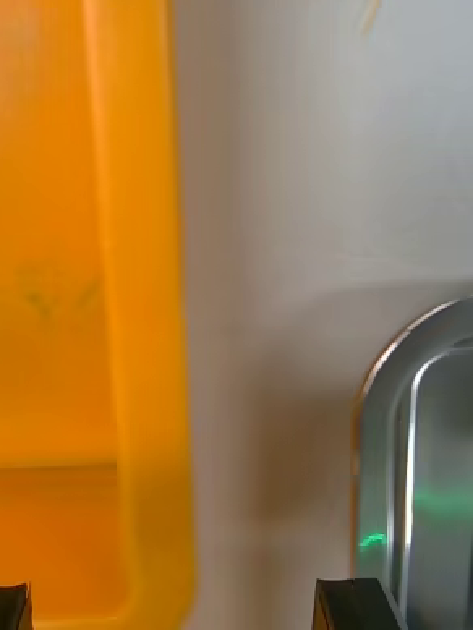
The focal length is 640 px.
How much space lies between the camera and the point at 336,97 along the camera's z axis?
18.8cm

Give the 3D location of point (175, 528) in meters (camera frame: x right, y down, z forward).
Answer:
(-0.014, 0.051, 0.151)

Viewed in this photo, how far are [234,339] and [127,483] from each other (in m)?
0.074

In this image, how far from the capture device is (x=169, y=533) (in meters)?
0.151

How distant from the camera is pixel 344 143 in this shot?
0.632ft

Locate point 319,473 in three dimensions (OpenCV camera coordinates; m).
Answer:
(0.029, 0.055, 0.226)

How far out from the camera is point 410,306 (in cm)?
21.0

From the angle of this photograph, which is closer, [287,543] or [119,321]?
[119,321]

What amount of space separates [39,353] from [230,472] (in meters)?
0.077

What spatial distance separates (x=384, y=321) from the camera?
0.211 metres

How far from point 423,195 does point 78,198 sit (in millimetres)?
105

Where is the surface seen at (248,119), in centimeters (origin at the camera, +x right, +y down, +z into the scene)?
(0.3, -5.8, 18.8)

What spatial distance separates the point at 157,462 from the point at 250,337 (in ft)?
0.237

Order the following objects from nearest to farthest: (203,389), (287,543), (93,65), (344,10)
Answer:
(93,65), (344,10), (203,389), (287,543)

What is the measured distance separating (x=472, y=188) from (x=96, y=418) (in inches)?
5.48

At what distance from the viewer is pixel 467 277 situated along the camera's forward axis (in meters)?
0.209

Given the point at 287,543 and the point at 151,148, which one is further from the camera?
the point at 287,543

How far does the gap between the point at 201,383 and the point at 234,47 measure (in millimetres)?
104

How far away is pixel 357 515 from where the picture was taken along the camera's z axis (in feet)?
0.743

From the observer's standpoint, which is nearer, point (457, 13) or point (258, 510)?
point (457, 13)

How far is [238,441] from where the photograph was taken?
0.220 m

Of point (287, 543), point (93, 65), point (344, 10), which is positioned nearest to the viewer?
point (93, 65)

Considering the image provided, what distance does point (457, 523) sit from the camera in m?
0.234
